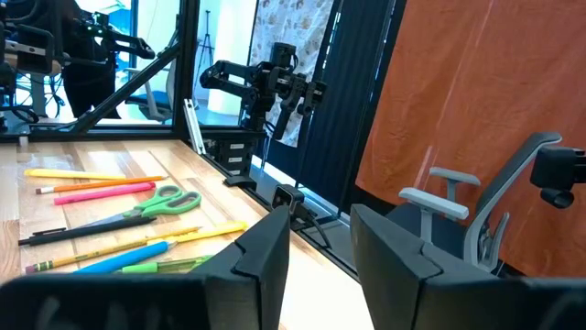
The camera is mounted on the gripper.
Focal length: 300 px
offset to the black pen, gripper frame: Left by 0.289 meters, down by 0.132 meters and forward by 0.193 meters.
